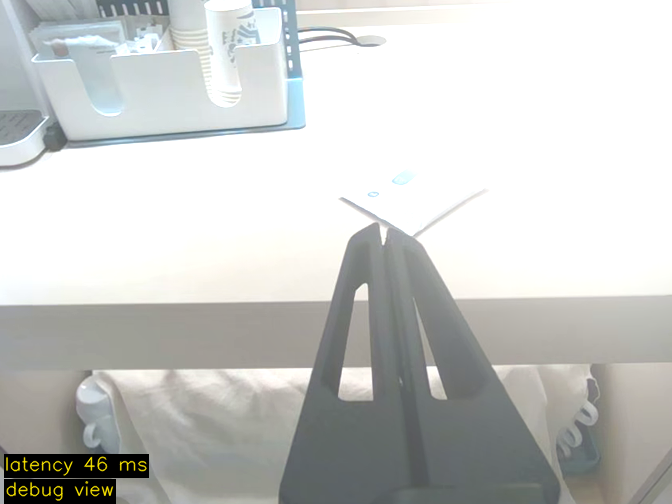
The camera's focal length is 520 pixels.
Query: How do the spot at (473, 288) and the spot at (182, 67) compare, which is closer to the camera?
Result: spot at (473, 288)
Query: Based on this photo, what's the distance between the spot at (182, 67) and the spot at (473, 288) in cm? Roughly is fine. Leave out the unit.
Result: 42
